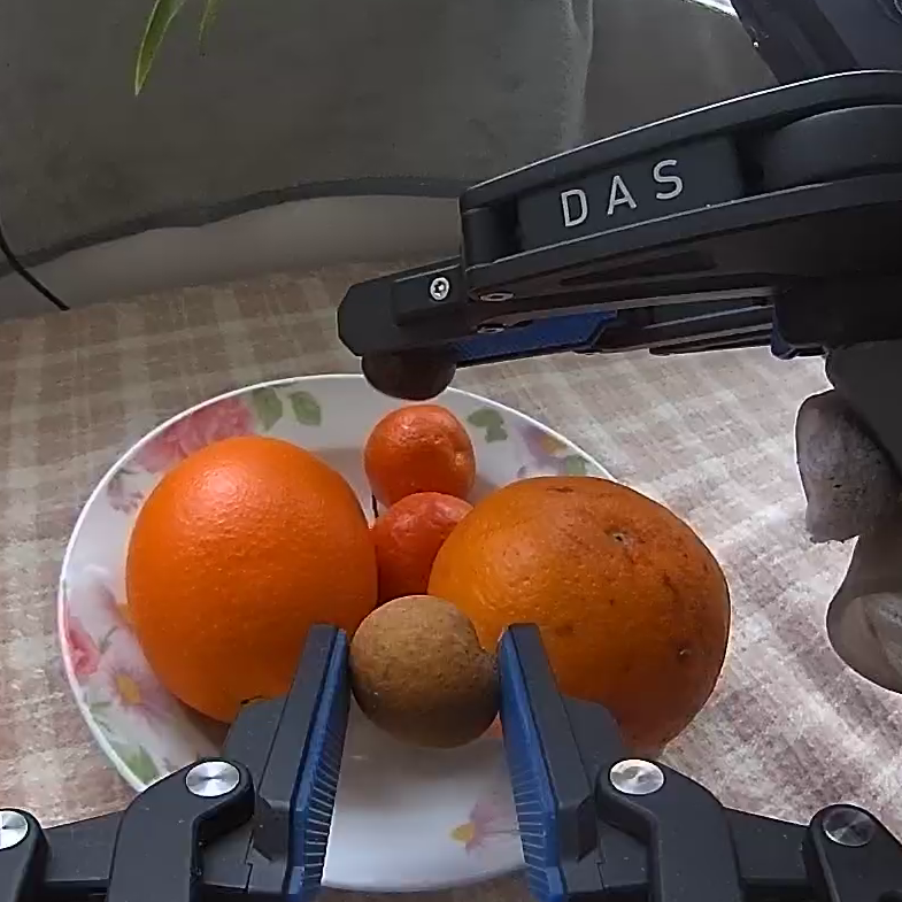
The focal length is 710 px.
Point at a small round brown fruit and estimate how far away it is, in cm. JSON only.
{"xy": [422, 676], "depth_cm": 11.2}
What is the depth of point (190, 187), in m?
0.331
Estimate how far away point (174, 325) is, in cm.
32.0
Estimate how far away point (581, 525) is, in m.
0.150
